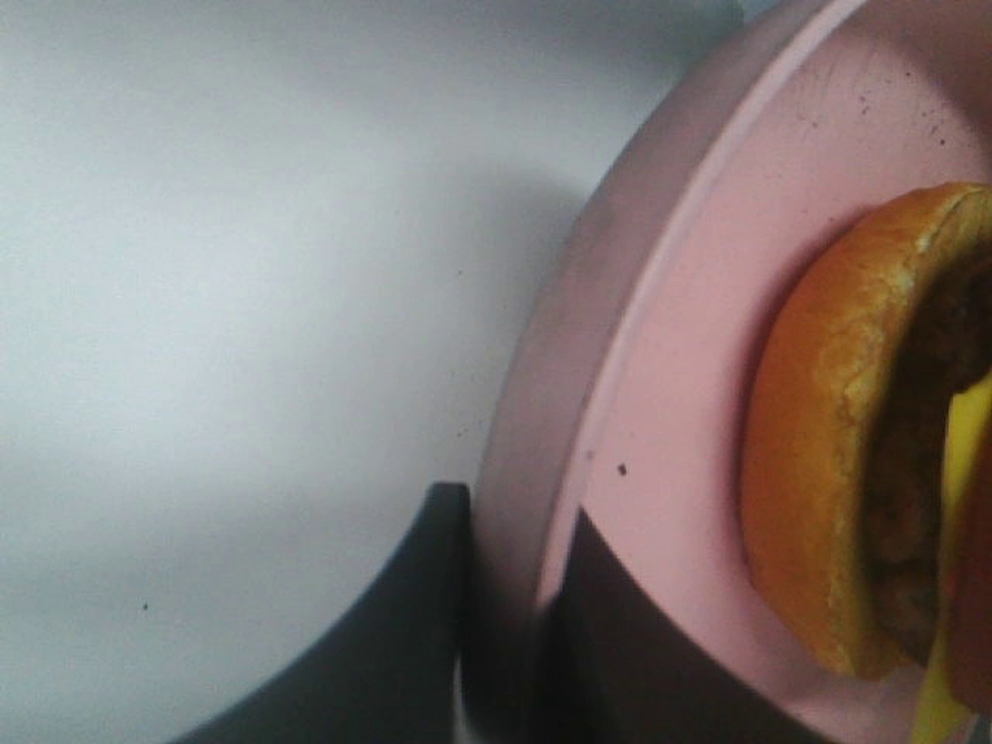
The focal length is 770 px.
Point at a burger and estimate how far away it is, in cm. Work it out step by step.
Pixel: (837, 436)
Edges: (850, 675), (881, 206)
Apparent span = sqrt((881 - 850)^2 + (675 - 206)^2) = 470 px
True span ≈ 8.7 cm
Depth = focal length * true span / apparent span = 770 * 8.7 / 470 = 14.3 cm
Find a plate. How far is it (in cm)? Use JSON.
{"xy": [682, 310], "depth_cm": 13.3}
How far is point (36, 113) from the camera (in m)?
0.152
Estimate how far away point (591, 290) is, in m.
0.090
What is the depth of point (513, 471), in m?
0.091
